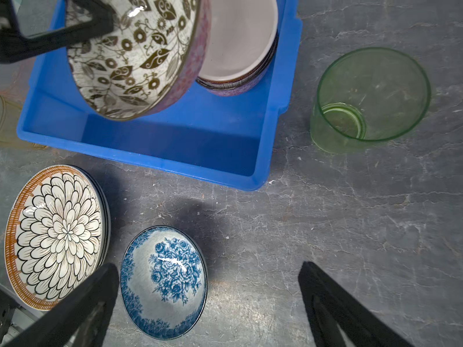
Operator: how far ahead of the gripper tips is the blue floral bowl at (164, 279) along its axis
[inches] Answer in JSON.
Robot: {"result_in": 4.6}
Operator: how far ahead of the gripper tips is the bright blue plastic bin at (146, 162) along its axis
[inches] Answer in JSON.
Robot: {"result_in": 5.2}
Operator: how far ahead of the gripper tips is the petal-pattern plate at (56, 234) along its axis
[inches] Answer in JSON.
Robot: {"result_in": 7.6}
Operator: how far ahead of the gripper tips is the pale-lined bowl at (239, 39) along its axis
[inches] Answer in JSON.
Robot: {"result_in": 8.6}
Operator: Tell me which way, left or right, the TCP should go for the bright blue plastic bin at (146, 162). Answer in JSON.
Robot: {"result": "left"}
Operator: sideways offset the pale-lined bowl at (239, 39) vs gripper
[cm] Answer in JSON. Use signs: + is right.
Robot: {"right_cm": 4.1}
